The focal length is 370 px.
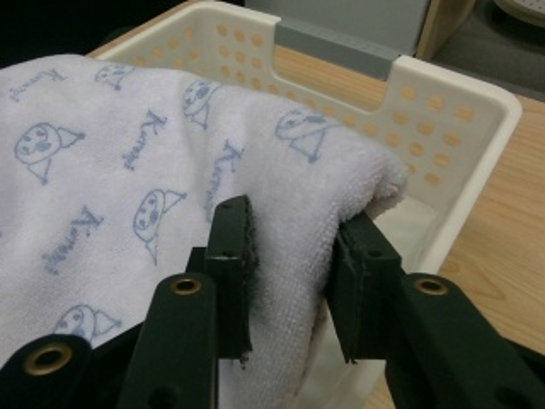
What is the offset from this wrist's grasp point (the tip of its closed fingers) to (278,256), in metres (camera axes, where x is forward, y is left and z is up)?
(-0.022, 0.001, -0.004)

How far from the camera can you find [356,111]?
226 millimetres

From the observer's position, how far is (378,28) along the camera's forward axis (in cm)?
125.0

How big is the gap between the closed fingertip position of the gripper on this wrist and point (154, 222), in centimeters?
4.6

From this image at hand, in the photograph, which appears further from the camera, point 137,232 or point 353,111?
point 353,111

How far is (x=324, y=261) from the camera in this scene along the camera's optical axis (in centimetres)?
8.9

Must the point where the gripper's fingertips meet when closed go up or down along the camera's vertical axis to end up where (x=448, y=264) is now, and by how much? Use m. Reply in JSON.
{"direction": "down", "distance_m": 0.026}

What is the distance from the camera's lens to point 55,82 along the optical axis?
0.529ft

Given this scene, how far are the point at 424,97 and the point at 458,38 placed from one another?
4.939 feet

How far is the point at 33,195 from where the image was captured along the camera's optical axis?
0.128 m

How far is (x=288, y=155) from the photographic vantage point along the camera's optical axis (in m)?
0.099

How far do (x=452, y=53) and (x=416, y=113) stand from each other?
4.578 feet

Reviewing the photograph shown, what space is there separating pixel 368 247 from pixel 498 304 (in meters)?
0.161

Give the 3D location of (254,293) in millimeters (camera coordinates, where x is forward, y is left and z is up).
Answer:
(92, 5, -22)

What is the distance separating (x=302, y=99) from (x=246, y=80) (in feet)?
0.157

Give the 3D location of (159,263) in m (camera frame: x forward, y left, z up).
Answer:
(0.116, 0.036, -0.019)

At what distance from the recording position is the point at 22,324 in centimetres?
11.4

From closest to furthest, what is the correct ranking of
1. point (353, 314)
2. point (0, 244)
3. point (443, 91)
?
point (353, 314) < point (0, 244) < point (443, 91)

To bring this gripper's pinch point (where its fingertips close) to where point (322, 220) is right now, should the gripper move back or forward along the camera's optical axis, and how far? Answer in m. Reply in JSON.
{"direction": "back", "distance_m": 0.025}

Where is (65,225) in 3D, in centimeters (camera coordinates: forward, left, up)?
(12.6, 7.3, -0.8)

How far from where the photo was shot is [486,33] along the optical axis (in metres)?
1.454

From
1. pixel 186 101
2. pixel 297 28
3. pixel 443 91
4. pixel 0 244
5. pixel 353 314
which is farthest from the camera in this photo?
pixel 297 28

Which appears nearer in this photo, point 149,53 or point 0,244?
point 0,244

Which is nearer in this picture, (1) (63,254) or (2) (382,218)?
(1) (63,254)

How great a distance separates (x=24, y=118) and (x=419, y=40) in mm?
1317

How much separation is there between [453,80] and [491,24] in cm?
164.8

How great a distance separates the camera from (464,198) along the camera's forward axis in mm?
141
